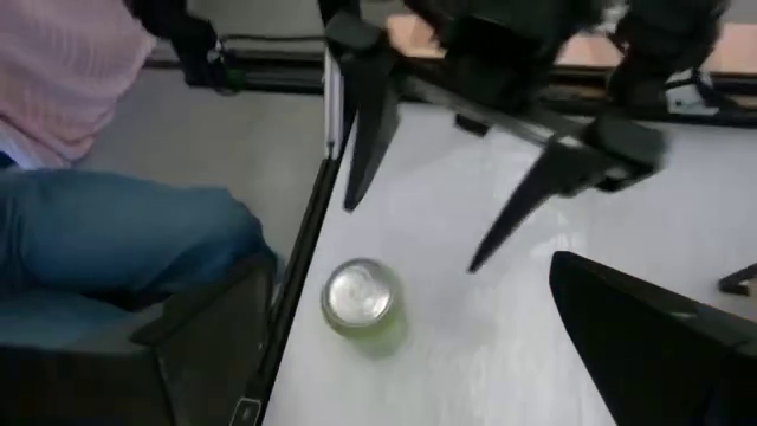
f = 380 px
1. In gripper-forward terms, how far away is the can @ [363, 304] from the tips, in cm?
15.2 centimetres.
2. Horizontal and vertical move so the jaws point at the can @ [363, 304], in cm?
Left by 2.2 centimetres and down by 11.0 centimetres.
